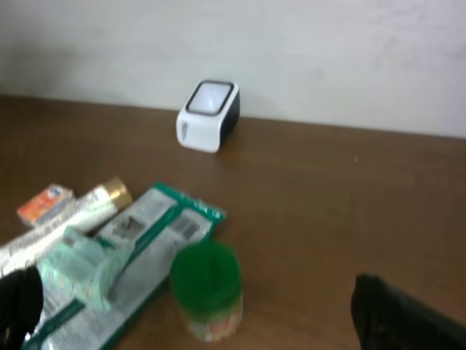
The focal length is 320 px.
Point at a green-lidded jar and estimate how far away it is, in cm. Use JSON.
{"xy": [206, 280], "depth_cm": 27.7}
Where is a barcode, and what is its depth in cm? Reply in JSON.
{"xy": [184, 225], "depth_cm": 42.0}
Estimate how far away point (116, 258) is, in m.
0.370
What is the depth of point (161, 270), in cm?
37.4
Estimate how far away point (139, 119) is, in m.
0.713
